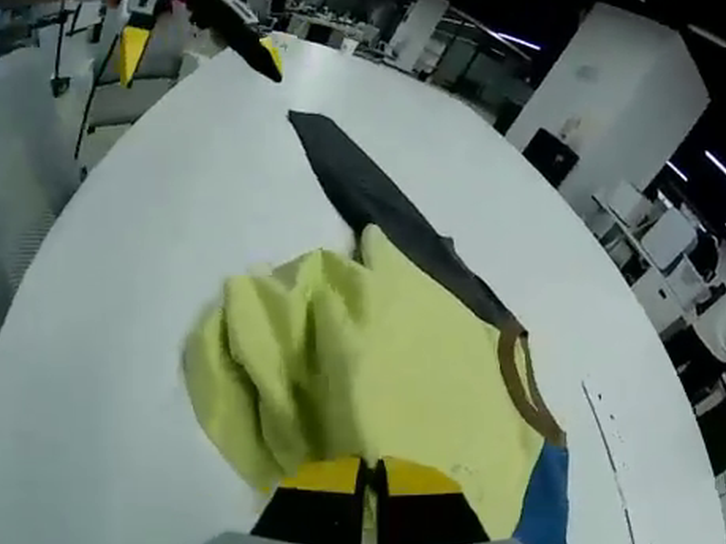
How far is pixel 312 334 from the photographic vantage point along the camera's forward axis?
180mm

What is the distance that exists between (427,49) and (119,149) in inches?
223.79

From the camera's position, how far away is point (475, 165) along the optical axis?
71.5cm

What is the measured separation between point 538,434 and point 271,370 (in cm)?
22.5

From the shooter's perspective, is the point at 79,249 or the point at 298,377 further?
the point at 79,249

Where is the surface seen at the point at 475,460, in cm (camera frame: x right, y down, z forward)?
(7.8, 12.9, 19.3)

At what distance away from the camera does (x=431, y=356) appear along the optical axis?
0.246 m

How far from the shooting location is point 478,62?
4185mm

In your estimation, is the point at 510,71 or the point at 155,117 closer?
the point at 155,117

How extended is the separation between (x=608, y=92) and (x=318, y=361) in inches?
118.61

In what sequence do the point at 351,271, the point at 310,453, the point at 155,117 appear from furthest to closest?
the point at 155,117 → the point at 351,271 → the point at 310,453

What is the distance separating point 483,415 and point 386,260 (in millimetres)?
157

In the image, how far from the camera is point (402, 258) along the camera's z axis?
0.320 meters

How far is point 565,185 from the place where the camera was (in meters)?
2.210

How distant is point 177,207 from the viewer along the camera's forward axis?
259 mm

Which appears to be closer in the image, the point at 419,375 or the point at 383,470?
the point at 383,470

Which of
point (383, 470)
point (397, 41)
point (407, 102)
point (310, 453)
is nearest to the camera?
point (383, 470)

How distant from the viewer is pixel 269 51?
239 millimetres

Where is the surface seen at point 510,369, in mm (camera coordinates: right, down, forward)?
(134, 87, 273)

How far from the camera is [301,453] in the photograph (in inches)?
5.91

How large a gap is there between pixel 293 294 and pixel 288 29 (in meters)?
5.116

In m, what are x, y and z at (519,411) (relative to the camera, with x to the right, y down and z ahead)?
(0.134, 0.117, 0.243)

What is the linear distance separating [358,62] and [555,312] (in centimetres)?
127.5
